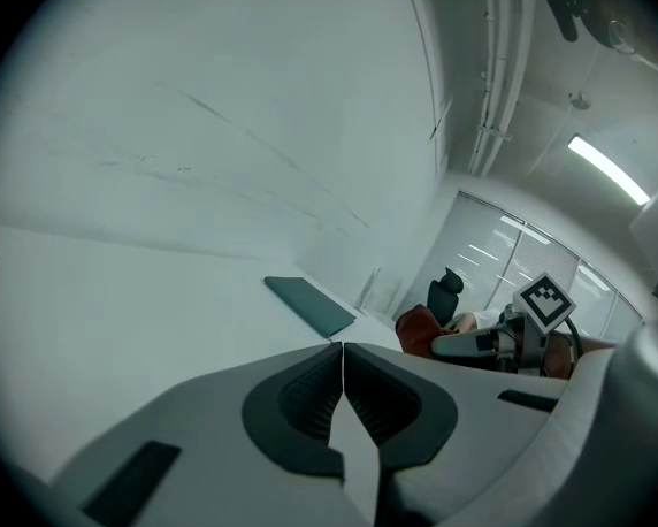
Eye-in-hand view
Which is nearer to the camera, would you say: the notebook at (310, 305) or point (247, 297)? Tell me briefly.
Answer:
The nearer one is point (247, 297).
By what amount is point (310, 242) deeper than point (265, 258)? Tell me briefly.
Answer:
That's about 144 millimetres.
What's the length of the vector from point (448, 165) to point (334, 319)? Tell me briefly.
Answer:
~3203 millimetres
is the camera less than 600 millimetres away from point (334, 319)
True or false?
Answer:
true
the camera and point (393, 296) more than 1400 millimetres apart? True or false?
Answer:
true
